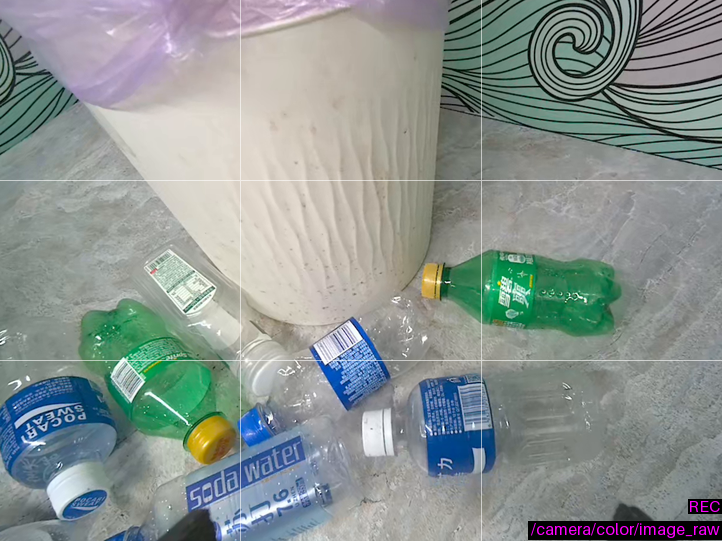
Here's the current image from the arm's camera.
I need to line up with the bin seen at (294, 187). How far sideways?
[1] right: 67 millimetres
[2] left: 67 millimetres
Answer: 2
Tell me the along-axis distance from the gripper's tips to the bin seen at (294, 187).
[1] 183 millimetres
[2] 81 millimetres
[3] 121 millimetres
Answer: 1
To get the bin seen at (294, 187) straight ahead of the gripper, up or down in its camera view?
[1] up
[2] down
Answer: 1
